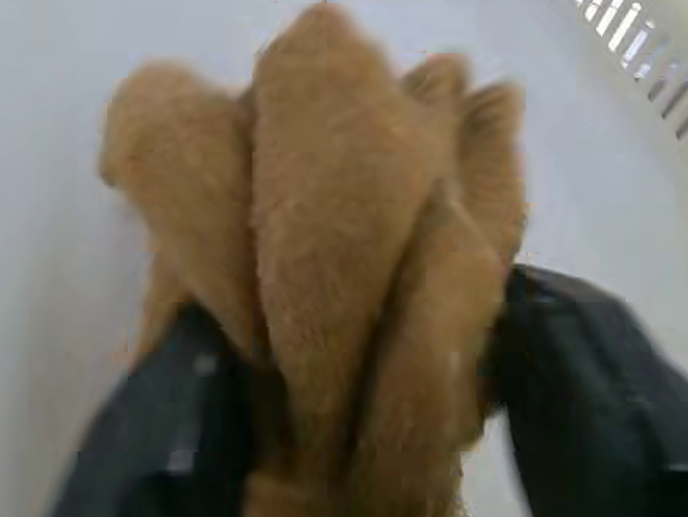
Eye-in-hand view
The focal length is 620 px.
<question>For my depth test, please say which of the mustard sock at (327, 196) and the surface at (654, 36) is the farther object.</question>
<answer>The surface at (654, 36)</answer>
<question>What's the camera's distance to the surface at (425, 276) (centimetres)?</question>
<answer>~7.0 cm</answer>
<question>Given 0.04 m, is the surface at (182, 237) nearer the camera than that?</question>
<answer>No</answer>
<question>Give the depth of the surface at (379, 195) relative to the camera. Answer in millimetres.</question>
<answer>~69 mm</answer>
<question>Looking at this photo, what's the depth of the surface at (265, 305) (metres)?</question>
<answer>~0.071 m</answer>
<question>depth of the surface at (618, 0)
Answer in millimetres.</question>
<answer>~227 mm</answer>
